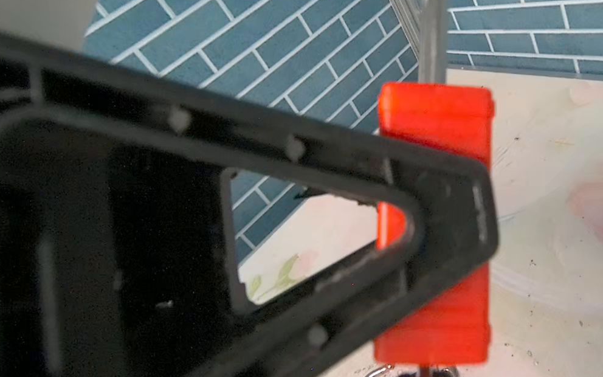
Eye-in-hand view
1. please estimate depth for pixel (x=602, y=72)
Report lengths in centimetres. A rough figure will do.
48 centimetres
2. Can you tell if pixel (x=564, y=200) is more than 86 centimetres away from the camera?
No
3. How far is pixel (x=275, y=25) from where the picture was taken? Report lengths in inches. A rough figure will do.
26 inches
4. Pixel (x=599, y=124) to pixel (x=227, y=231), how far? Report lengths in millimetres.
471 millimetres
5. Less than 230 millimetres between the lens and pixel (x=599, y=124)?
No
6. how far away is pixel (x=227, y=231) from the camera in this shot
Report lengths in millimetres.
118 millimetres
